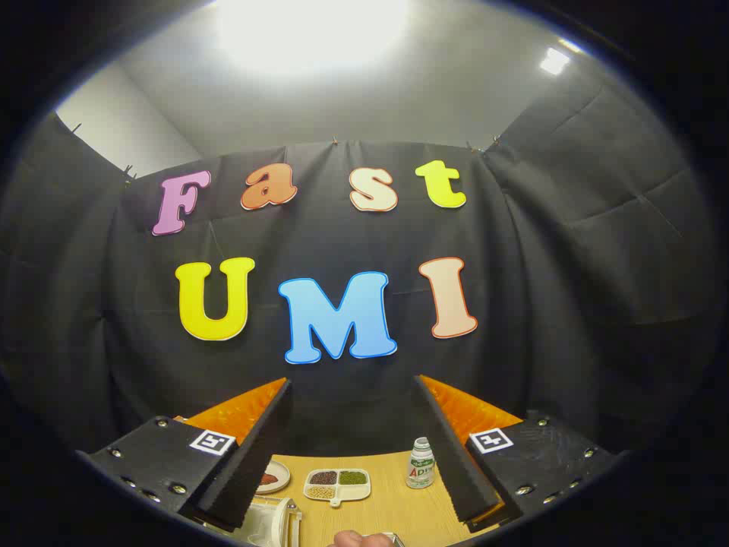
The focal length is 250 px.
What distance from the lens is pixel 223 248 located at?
0.684 meters

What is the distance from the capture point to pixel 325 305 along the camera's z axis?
683 mm

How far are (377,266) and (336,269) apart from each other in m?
0.123

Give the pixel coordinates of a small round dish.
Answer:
(274,477)

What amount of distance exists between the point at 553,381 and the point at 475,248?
593 millimetres

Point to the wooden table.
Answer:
(388, 501)

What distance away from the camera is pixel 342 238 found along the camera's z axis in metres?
0.740

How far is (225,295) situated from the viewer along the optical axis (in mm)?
654

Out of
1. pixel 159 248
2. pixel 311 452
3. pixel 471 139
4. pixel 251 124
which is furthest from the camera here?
pixel 471 139

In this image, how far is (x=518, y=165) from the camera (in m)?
0.809

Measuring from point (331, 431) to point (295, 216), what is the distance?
2.516 ft

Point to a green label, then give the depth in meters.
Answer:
(421,463), 0.313 meters

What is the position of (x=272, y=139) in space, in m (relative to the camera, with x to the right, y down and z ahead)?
(-0.738, -1.280, 1.669)

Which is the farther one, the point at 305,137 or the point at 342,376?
the point at 305,137

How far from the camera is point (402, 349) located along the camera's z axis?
0.678 meters

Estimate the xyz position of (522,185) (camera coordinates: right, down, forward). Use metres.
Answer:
(0.632, -0.408, 0.788)

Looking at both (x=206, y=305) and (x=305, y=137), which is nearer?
(x=206, y=305)

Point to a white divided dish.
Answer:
(338,485)

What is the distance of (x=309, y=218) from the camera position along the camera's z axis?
741mm

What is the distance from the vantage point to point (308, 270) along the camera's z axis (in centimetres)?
70.3

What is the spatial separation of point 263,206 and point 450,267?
2.103ft
